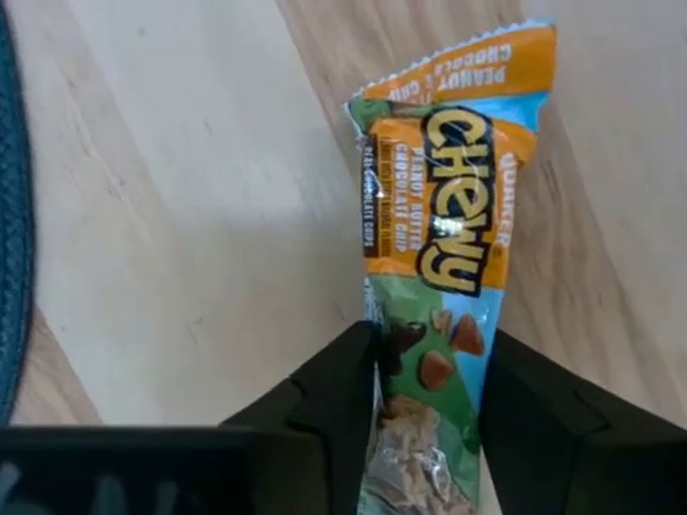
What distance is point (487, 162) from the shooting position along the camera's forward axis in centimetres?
7.8

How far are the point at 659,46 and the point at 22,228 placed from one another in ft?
0.496

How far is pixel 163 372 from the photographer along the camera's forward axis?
0.394 feet

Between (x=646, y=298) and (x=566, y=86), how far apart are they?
0.165 feet

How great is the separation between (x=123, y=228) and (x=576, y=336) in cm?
11.0

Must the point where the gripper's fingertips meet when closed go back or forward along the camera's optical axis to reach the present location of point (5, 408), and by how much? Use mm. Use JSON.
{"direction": "forward", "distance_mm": 19}

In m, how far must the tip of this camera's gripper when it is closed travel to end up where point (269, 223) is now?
0.046

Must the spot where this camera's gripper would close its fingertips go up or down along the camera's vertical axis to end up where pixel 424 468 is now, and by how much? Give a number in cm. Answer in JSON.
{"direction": "down", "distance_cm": 1.9}

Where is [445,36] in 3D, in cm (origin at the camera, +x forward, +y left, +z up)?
(9.7, -2.2, 4.7)

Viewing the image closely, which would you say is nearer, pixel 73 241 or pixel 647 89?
pixel 647 89

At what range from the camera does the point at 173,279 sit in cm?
11.6

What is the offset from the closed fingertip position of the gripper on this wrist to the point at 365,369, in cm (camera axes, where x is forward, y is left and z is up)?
(-2.4, 1.5, 0.0)

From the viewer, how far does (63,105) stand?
11.3cm

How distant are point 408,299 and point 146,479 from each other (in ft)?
0.182

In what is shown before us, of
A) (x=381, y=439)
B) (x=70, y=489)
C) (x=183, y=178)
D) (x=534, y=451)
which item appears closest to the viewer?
(x=70, y=489)

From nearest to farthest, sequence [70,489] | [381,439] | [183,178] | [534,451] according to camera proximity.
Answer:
1. [70,489]
2. [534,451]
3. [381,439]
4. [183,178]

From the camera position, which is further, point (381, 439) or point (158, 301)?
point (158, 301)

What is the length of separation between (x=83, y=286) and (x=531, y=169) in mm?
111

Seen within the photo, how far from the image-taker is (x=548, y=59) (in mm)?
76

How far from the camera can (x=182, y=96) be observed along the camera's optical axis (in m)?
0.108

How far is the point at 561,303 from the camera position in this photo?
10.2cm

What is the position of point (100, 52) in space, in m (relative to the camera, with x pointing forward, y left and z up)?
(0.110, 0.055, 0.047)

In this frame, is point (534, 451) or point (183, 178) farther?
point (183, 178)

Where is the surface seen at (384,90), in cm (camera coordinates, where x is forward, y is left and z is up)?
(8.7, -0.8, 3.1)

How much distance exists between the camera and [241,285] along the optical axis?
4.46 inches

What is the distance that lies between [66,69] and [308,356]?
0.087m

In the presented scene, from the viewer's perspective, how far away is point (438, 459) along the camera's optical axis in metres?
0.085
